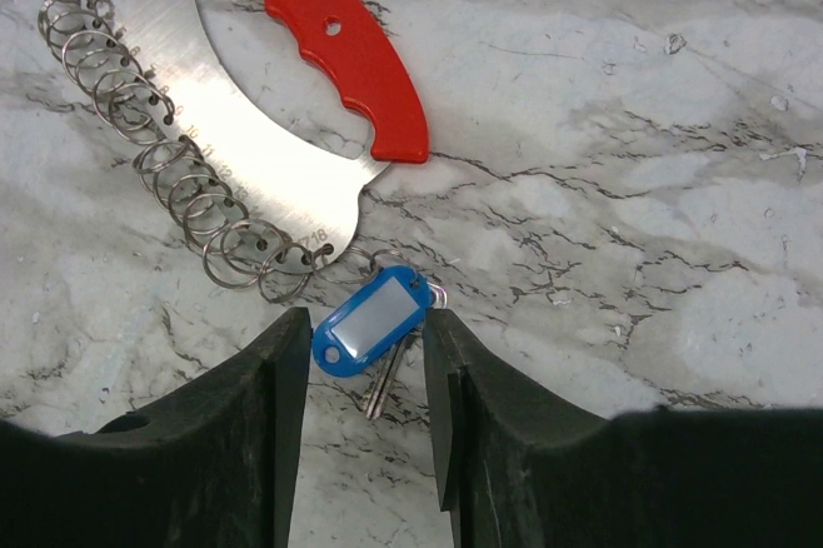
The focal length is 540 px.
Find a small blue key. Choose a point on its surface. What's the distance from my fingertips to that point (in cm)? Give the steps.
Where the fingertips would meet: pixel (367, 318), depth: about 14.9 cm
Small blue key: pixel (379, 315), depth: about 18.8 cm
Forward = object depth - fingertip depth = 18.8 - 14.9 = 3.9 cm
Right of the fingertips: about 0.2 cm
Down from the fingertips: about 0.4 cm
Straight-line distance = sqrt(forward^2 + right^2 + down^2) = sqrt(3.9^2 + 0.2^2 + 0.4^2) = 3.9 cm
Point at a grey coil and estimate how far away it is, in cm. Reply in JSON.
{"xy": [243, 247], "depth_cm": 20.0}
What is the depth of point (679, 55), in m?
0.193
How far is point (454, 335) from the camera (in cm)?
11.9
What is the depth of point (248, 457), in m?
0.082
